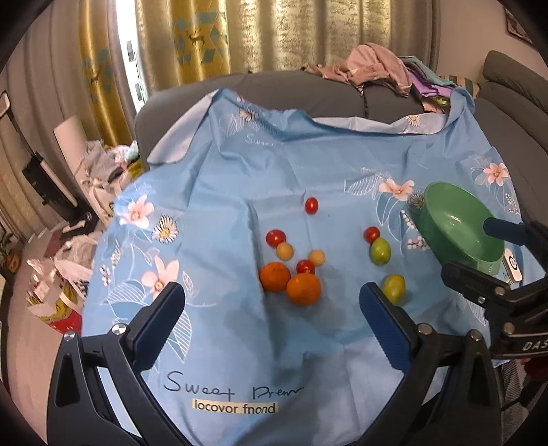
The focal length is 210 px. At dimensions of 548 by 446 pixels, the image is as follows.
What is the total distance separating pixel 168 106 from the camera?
50.6cm

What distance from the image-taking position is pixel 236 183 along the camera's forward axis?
0.449 meters

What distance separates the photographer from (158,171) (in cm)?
51.2

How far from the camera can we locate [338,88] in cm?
56.3

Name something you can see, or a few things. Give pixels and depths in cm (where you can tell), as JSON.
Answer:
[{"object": "blue flowered cloth", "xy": [219, 192]}, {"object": "grey sofa", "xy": [274, 89], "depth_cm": 53.7}, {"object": "empty green bowl", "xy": [445, 187], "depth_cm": 32.4}]

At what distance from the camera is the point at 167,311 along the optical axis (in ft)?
0.279

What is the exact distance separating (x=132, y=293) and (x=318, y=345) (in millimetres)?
290

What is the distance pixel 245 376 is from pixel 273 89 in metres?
0.675

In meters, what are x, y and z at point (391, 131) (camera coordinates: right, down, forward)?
(0.392, -0.311, 0.577)

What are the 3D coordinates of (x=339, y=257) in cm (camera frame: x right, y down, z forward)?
(10.3, 5.2, 31.9)

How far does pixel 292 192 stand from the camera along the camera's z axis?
38.3 cm

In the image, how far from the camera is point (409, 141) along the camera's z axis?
0.568 m

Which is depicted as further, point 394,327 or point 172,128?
point 172,128

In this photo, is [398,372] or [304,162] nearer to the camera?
[398,372]

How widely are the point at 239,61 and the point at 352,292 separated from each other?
103.9 centimetres

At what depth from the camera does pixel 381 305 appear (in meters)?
0.084

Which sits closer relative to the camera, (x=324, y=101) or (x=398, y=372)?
(x=398, y=372)

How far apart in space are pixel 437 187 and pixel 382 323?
0.389 meters
